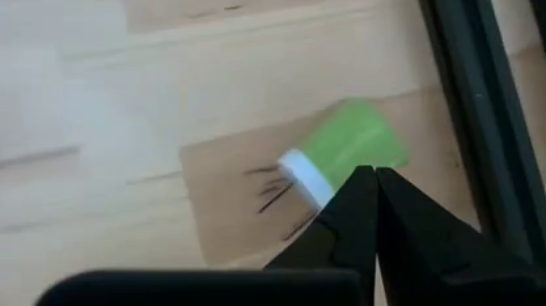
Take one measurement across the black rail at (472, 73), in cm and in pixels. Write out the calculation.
Actual span: about 2.6 cm
Opposite edges: (442, 82), (508, 64)
Span in the image = sqrt((508 - 442)^2 + (82 - 64)^2) = 68 px
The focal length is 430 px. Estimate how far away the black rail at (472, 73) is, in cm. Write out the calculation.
Depth = focal length * actual span / span in the image = 430 * 2.6 / 68 = 16.4 cm
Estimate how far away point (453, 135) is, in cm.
17.3
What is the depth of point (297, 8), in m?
0.16
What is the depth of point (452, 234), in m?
0.07
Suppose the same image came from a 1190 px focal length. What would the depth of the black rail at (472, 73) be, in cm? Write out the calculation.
Depth = focal length * actual span / span in the image = 1190 * 2.6 / 68 = 45.5 cm
